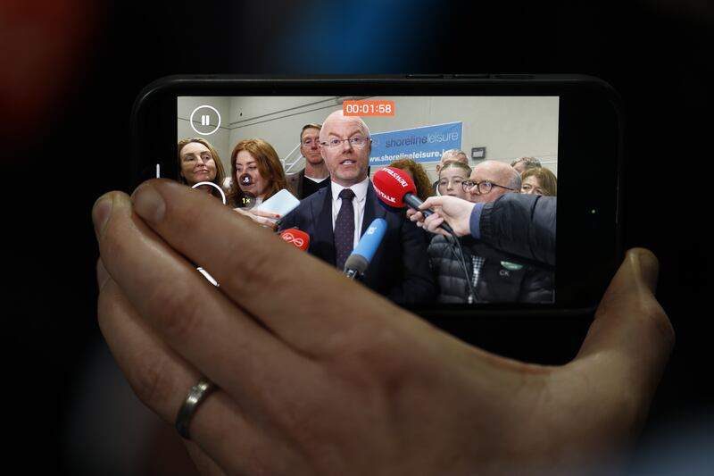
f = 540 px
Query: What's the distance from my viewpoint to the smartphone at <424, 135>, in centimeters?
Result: Around 15.2 cm.
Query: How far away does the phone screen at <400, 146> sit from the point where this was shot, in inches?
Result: Roughly 6.0 in.
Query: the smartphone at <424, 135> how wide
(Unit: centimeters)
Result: Roughly 6.7 cm.
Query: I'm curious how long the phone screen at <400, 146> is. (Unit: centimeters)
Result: Somewhere around 10.9 cm.
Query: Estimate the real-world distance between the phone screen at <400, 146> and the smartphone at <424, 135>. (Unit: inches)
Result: approx 0.3 in
